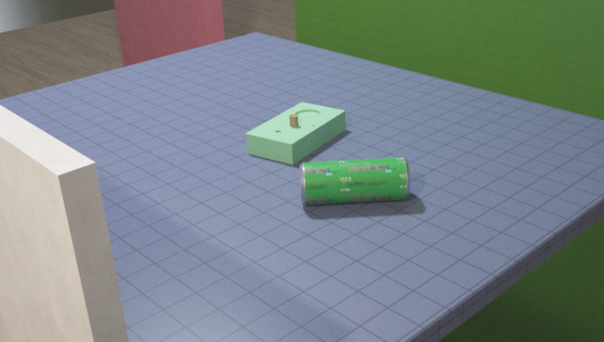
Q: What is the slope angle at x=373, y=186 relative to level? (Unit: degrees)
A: 80 deg.
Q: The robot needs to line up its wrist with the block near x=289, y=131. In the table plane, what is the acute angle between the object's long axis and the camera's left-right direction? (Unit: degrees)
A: 56 deg.
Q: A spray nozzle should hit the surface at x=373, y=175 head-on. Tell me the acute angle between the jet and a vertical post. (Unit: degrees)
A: 51 deg.
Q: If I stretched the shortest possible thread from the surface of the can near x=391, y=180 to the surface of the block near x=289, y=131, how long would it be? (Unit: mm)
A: 89 millimetres.
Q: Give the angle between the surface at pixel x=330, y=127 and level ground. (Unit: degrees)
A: 90 deg.
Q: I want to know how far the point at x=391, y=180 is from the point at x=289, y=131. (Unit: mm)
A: 221 millimetres.
